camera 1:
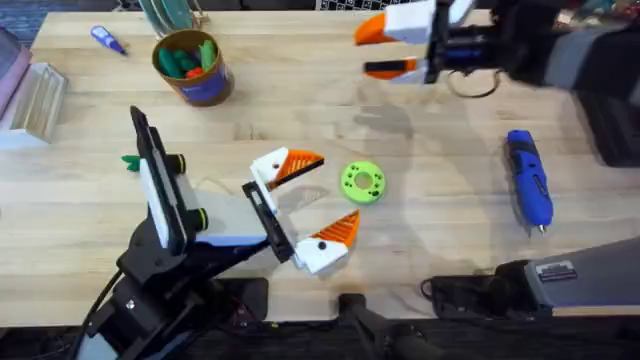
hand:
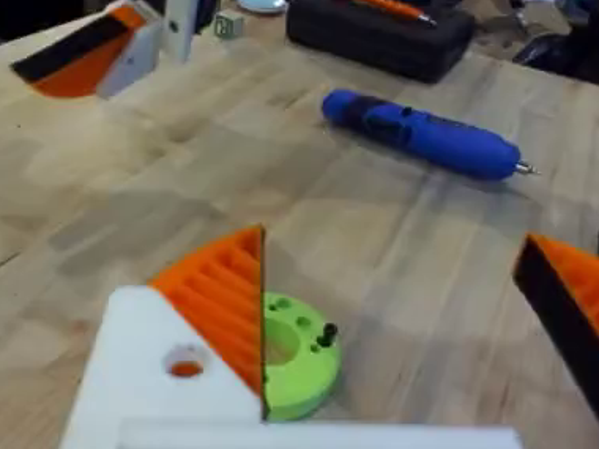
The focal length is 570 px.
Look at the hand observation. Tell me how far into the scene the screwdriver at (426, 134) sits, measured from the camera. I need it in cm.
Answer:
roughly 58.3 cm
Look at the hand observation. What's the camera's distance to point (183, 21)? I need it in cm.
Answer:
roughly 34.9 cm
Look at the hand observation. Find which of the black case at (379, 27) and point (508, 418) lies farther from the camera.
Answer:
the black case at (379, 27)
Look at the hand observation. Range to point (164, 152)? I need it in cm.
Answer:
roughly 54.5 cm
